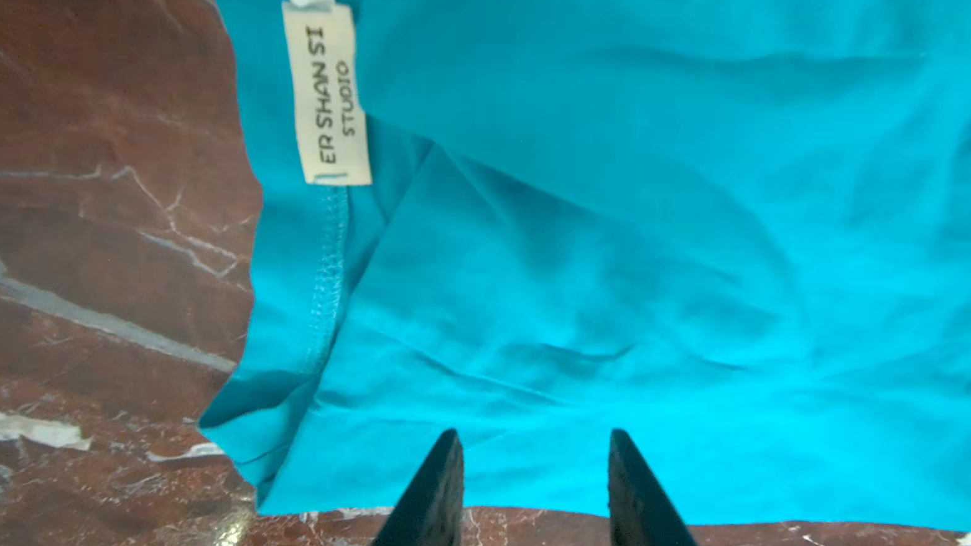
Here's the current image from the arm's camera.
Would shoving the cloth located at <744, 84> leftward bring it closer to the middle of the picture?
yes

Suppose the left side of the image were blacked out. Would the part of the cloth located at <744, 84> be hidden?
no

